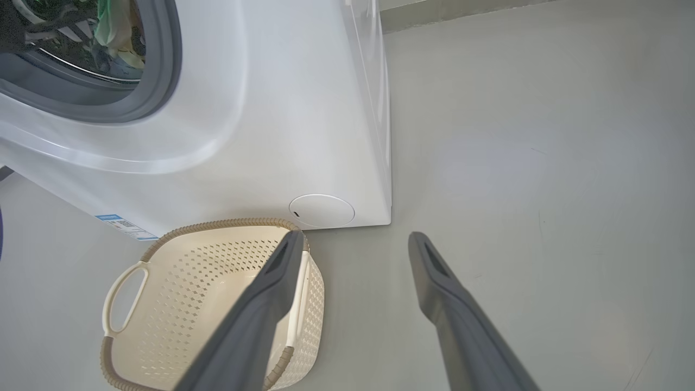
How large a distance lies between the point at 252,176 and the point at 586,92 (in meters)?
0.662

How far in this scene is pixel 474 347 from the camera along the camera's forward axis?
57 mm

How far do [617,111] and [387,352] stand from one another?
595mm

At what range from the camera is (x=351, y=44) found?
21.7 centimetres

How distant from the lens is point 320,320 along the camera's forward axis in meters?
0.369

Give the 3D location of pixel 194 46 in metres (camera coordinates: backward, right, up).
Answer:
(-0.236, -0.141, 0.138)

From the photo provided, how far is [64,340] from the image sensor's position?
505 mm

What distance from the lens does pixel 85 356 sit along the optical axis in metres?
0.472

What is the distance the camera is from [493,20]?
28.55 inches

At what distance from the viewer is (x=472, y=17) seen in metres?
0.754

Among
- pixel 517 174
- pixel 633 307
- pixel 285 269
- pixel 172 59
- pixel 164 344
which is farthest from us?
pixel 517 174

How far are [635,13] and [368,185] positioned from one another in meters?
0.906

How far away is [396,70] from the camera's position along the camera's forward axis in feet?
2.364

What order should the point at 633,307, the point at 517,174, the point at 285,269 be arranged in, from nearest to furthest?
the point at 285,269
the point at 633,307
the point at 517,174

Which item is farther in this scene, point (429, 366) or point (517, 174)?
point (517, 174)

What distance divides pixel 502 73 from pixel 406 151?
0.320 m

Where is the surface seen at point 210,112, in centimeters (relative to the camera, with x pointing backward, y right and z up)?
(-29.5, -15.5, 9.5)

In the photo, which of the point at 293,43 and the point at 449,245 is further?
the point at 449,245

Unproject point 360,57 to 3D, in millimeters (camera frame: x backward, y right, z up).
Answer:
(-237, 11, 126)

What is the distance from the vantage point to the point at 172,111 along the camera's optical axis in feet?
0.980

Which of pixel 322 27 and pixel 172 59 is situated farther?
pixel 172 59

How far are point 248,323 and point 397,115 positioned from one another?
0.611 m

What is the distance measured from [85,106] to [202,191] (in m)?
0.169
